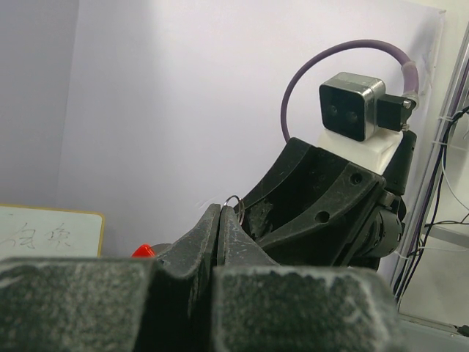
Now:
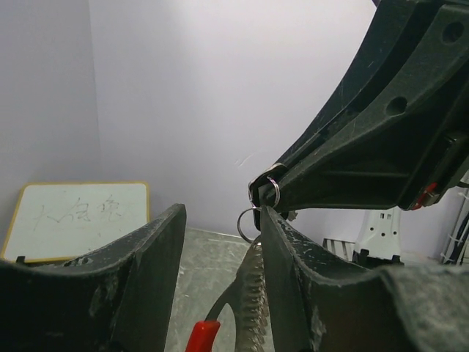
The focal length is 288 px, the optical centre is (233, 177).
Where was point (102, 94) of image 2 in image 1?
[71, 121]
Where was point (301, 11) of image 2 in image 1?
[270, 77]
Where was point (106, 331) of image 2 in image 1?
on the gripper
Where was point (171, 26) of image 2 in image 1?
[152, 70]
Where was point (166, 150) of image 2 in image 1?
[128, 184]
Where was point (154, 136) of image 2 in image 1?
[118, 169]
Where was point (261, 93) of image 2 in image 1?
[227, 142]
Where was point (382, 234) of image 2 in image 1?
hidden
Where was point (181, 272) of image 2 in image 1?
hidden
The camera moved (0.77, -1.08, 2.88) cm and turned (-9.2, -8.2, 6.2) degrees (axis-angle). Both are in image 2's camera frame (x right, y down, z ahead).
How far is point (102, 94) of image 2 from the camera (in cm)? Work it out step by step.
Same point in image 1: (71, 121)
Lens distortion: small
Corrected for the turn = (71, 121) rotated by (9.2, 8.2, -6.2) degrees = (109, 92)
Parallax in x = 109 - 102 = 7 px, too small to triangulate
Estimated depth ≈ 84.4 cm
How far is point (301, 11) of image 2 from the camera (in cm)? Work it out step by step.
Same point in image 1: (270, 77)
Lens distortion: small
Corrected for the turn = (270, 77) rotated by (9.2, 8.2, -6.2) degrees = (302, 12)
Parallax in x = 302 - 301 = 1 px, too small to triangulate
Estimated depth ≈ 66.1 cm
